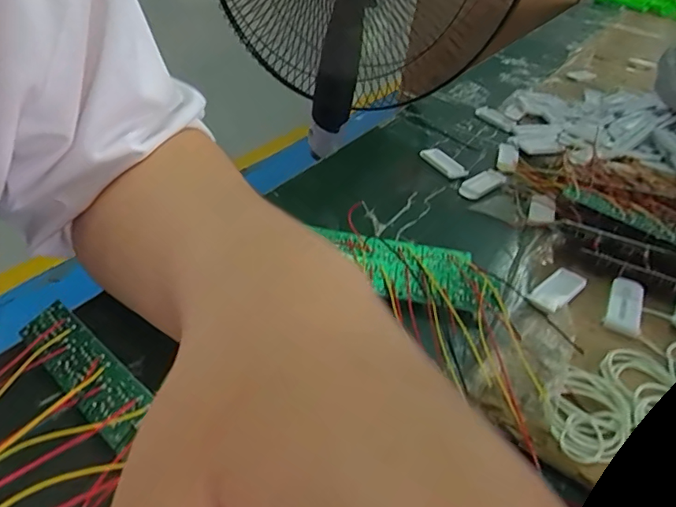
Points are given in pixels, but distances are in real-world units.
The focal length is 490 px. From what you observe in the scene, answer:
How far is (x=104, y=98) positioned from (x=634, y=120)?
23.72 inches

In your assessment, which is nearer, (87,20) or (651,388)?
(87,20)

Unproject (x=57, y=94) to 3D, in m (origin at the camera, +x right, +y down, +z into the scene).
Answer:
(-0.120, -0.068, 0.212)

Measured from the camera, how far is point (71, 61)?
0.210 meters

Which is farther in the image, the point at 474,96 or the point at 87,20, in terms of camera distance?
the point at 474,96

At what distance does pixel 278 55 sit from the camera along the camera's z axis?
25.29 inches

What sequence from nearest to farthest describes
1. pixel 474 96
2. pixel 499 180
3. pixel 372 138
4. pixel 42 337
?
pixel 42 337 < pixel 499 180 < pixel 372 138 < pixel 474 96

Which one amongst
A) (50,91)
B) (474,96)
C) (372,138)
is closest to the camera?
(50,91)

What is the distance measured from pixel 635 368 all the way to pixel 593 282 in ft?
0.266

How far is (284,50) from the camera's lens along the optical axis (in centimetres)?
62.3

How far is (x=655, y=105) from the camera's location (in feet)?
1.981

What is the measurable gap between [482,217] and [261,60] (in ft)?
1.426

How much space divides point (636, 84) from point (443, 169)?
57.6 centimetres

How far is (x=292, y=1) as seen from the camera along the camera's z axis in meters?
0.567

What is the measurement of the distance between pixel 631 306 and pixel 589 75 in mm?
635

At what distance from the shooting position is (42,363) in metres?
0.251

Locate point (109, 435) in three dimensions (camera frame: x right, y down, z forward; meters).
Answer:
(-0.102, 0.082, 0.222)

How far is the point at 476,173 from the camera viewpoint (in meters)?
0.489

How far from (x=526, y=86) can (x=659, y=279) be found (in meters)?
0.484

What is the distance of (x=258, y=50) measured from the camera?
0.681m

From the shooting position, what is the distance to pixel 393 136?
0.554 m

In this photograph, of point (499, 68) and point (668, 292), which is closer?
point (668, 292)

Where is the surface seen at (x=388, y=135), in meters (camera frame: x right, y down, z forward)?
(0.057, -0.132, 0.553)
